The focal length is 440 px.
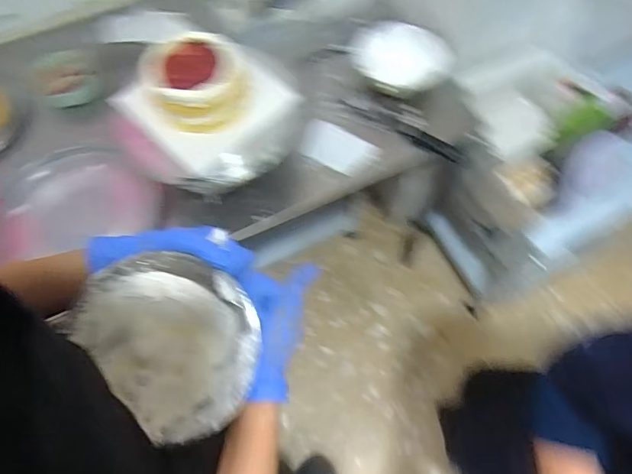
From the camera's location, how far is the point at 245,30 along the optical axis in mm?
944

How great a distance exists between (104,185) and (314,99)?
0.453m

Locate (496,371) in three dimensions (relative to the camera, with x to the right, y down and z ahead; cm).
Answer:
(52.1, 38.9, 127.6)

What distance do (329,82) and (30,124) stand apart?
23.87 inches

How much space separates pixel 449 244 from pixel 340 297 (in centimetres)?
39.2

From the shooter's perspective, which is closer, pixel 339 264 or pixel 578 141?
pixel 578 141

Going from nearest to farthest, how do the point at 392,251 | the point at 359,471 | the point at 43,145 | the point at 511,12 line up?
the point at 43,145 < the point at 511,12 < the point at 359,471 < the point at 392,251

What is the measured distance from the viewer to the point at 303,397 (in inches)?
53.51

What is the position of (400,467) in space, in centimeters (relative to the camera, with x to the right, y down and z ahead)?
(24.3, 66.2, 127.1)

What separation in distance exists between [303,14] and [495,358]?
3.687ft

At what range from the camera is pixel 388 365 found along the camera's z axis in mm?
1377

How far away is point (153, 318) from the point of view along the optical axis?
443mm

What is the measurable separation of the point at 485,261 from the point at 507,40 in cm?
60.3

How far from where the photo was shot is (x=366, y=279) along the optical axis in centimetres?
150.4

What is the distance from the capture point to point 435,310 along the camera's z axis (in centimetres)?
146.6

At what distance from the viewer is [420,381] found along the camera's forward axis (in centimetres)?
135.1

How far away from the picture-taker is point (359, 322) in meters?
1.441

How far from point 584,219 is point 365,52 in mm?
605

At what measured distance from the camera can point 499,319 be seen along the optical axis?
139.8cm

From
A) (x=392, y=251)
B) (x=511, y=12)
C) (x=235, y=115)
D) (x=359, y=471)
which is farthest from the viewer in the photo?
(x=392, y=251)

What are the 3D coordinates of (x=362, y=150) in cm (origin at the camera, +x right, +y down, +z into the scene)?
(8.8, -16.4, 84.4)

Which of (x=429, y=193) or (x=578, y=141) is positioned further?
(x=429, y=193)

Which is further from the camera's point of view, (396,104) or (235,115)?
(396,104)
